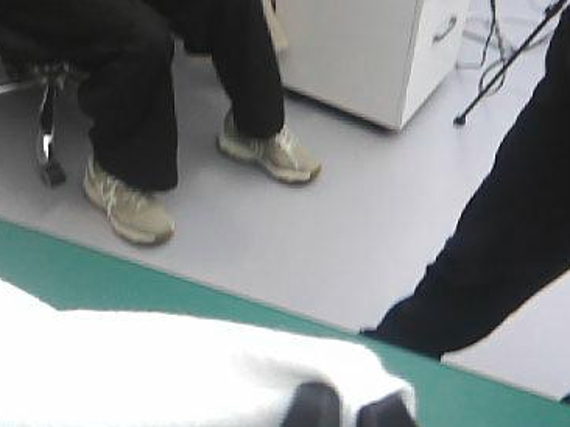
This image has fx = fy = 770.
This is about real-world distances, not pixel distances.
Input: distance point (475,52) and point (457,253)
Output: I'd say 59.4 in.
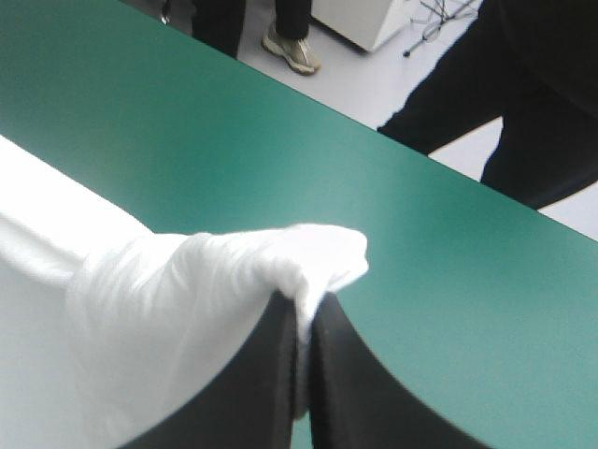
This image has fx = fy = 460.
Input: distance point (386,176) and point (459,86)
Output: I'd say 17.8 in.
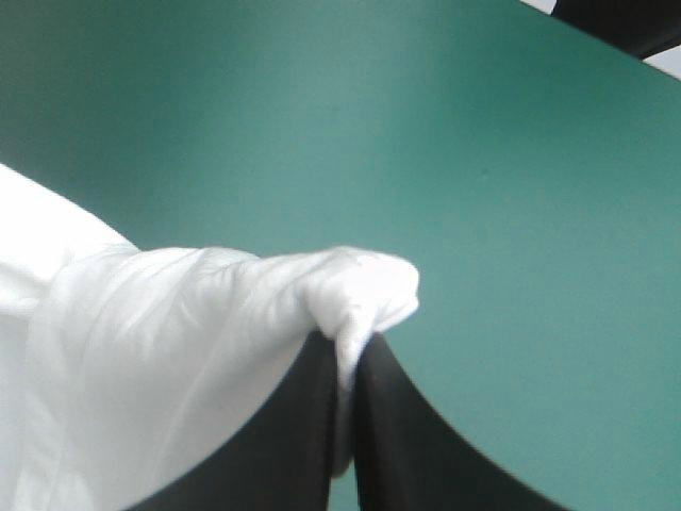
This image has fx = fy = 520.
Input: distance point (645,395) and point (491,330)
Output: I'd say 4.1 in.
